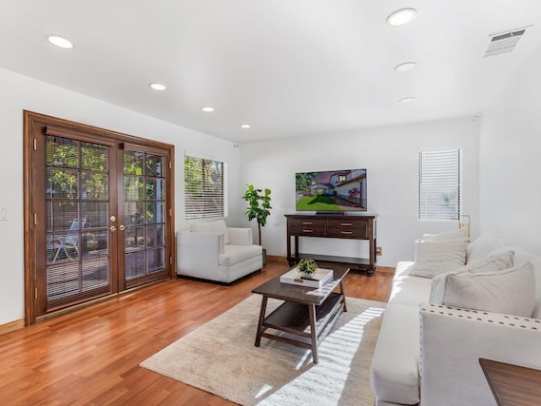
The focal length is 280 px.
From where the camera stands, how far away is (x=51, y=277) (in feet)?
9.52

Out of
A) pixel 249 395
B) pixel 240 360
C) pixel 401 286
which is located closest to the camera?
pixel 249 395

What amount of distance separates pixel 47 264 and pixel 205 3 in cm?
290

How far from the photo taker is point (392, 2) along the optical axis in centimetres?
173

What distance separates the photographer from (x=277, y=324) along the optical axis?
227 cm

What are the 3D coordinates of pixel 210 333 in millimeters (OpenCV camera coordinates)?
(-541, 1170, 2541)

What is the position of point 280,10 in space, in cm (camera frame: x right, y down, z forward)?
(6, -120, 178)

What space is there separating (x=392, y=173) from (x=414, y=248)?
1.27 meters

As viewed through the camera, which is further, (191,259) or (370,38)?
(191,259)

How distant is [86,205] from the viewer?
3212 mm

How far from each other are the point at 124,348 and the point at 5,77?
2.66m

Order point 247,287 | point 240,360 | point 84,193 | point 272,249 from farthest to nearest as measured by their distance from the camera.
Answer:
1. point 272,249
2. point 247,287
3. point 84,193
4. point 240,360

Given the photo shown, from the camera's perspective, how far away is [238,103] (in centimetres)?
351

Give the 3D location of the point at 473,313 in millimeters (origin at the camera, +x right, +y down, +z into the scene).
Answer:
(813, 444, 1177)

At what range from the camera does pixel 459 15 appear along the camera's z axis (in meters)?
1.88

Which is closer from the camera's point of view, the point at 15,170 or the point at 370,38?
the point at 370,38

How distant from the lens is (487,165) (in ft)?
12.2

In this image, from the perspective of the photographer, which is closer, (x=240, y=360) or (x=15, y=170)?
(x=240, y=360)

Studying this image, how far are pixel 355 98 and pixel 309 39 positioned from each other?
148cm

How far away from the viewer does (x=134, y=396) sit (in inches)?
67.6

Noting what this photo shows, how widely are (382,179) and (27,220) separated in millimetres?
4810

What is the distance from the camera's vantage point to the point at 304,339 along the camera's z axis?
7.97ft

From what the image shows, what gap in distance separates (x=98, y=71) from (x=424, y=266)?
362cm
